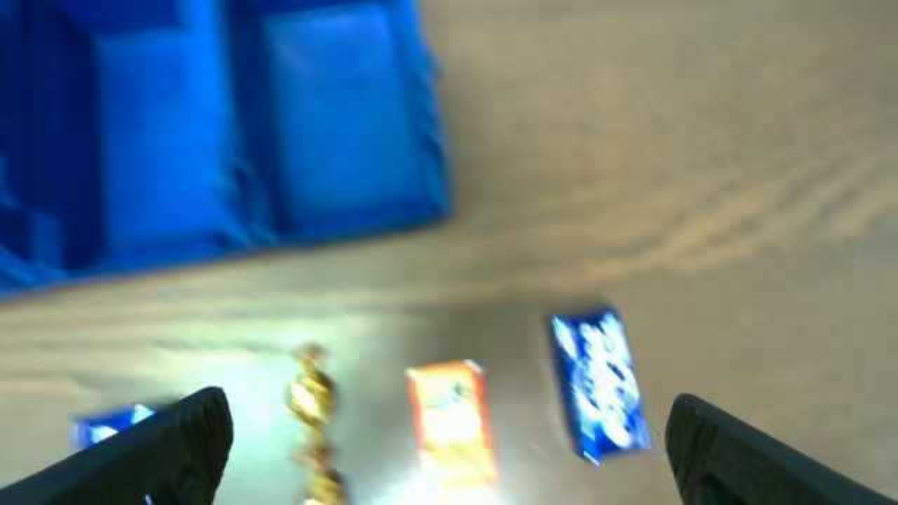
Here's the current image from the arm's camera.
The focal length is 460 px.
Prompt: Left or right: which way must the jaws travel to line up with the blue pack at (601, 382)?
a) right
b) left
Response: a

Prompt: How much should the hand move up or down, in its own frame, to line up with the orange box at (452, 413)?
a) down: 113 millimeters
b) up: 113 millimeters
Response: a

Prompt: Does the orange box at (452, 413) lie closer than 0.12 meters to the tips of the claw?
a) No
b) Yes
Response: a

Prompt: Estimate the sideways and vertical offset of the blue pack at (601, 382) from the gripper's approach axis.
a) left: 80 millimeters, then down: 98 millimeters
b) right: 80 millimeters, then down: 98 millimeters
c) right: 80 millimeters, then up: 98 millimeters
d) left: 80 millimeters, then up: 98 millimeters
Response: b

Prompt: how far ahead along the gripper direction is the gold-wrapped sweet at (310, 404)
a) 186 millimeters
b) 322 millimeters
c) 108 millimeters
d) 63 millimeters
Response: c

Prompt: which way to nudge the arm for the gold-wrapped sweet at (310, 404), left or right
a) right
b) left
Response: b

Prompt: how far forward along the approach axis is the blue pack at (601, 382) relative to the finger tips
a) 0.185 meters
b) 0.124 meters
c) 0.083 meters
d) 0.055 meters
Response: b

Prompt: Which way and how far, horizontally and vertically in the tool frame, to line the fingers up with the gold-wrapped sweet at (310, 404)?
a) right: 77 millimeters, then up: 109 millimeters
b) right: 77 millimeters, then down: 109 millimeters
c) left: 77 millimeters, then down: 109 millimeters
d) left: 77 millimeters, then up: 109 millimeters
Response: c

